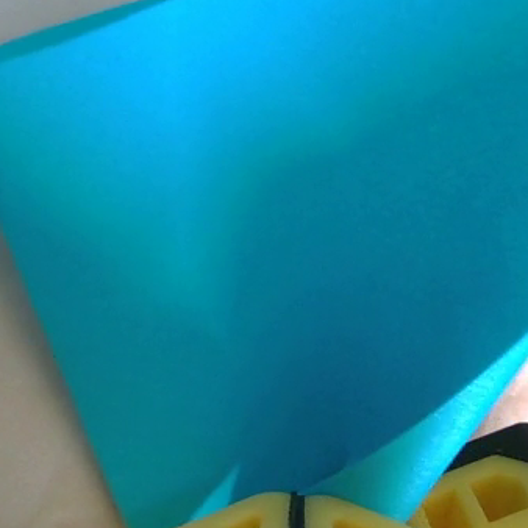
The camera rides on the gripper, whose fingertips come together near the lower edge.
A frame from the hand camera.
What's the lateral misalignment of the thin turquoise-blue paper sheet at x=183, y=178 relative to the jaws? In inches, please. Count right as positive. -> -0.5
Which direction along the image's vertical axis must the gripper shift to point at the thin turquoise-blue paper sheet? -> up
